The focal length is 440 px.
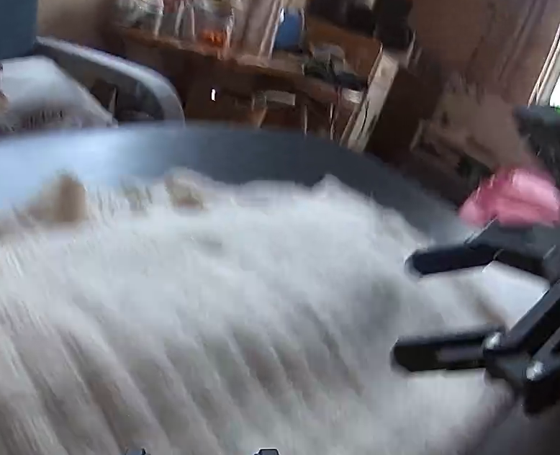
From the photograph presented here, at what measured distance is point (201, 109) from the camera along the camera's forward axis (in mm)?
1384

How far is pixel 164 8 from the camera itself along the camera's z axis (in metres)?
1.322

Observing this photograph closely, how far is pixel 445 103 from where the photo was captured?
8.806 feet

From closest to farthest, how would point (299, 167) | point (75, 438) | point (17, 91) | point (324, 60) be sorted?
point (75, 438), point (299, 167), point (17, 91), point (324, 60)

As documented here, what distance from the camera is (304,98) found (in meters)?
1.747

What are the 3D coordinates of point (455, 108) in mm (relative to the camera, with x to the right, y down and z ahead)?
(1145, -818, 2656)

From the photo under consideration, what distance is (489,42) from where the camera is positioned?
2.475 m

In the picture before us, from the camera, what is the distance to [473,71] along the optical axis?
2571 mm

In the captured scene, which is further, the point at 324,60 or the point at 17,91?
the point at 324,60

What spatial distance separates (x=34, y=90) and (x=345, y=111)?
136.9 centimetres

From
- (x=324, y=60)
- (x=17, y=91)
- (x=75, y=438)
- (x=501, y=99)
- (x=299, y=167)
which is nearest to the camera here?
(x=75, y=438)

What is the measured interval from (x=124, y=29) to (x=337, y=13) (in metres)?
1.413

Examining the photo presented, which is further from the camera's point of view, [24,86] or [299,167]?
[24,86]

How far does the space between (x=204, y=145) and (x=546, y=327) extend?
453 mm

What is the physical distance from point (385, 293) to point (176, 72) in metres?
1.342

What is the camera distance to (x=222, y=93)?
1.350m

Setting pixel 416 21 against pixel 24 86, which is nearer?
pixel 24 86

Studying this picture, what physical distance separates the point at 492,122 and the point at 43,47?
253.0cm

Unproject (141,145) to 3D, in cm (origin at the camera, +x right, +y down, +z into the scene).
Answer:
(-15.1, -9.8, 47.9)

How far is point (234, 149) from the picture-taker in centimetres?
55.9

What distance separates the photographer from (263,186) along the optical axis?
0.478 meters

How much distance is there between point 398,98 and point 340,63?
917mm

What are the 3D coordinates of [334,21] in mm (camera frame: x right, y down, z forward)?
(346, -1193, 2335)
